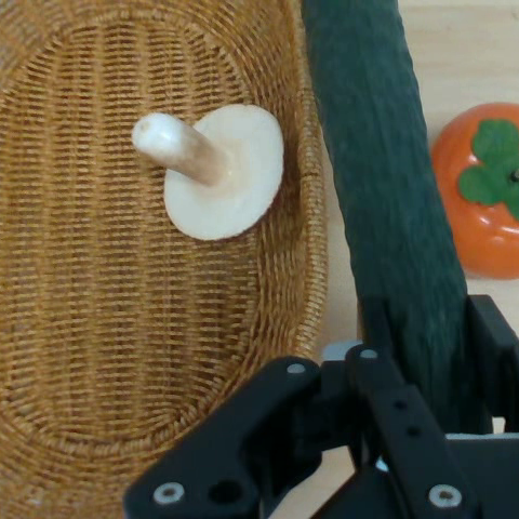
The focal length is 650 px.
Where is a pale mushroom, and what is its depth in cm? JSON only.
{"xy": [213, 168], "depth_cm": 32.5}
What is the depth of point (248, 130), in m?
0.338
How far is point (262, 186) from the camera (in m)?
0.328
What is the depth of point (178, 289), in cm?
36.4
